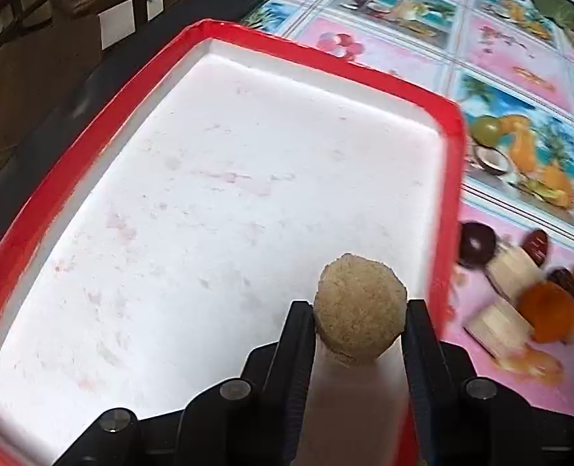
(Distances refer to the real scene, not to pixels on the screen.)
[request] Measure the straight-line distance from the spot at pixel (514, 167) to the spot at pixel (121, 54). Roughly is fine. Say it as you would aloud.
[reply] Thirty-two centimetres.
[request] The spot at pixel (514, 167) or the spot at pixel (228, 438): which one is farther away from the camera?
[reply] The spot at pixel (514, 167).
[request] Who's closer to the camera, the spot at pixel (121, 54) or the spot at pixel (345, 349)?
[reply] The spot at pixel (345, 349).
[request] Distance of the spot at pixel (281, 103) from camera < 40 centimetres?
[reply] Yep.
